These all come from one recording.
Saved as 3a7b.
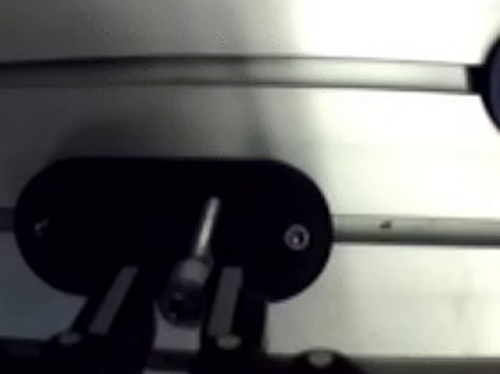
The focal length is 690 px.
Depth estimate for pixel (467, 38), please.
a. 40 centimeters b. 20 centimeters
b
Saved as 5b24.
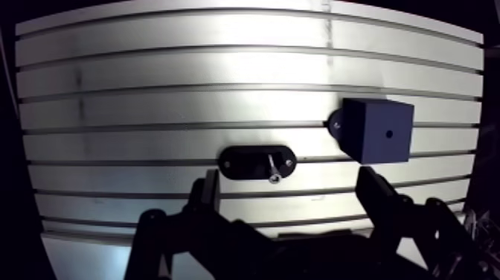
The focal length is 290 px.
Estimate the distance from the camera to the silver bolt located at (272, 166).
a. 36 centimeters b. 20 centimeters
a
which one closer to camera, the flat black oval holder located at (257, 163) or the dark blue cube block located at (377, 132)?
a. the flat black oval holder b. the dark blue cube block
b
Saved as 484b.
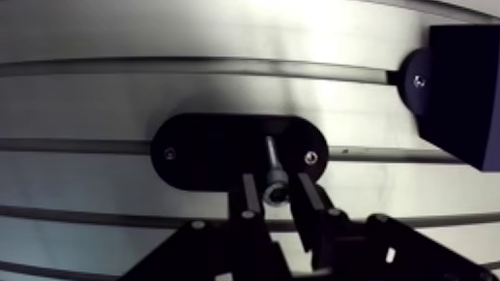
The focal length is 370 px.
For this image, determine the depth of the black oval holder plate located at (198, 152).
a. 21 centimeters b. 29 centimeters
a
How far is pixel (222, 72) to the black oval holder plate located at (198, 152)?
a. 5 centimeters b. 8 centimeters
a
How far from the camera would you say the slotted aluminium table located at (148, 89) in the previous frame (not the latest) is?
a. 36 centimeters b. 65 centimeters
a
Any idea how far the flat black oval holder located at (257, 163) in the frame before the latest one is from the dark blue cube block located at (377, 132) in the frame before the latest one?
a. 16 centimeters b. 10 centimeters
a
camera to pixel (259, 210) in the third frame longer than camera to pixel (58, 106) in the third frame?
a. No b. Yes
a
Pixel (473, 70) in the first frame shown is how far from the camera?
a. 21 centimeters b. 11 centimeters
a
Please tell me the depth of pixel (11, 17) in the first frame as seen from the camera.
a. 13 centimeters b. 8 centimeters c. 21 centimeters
c
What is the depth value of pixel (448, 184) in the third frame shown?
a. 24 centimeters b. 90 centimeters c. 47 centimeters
a
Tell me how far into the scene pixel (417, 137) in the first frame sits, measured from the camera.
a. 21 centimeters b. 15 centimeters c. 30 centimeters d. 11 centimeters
a
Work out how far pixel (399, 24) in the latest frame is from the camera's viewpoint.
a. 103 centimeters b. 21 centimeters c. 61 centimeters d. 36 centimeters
b
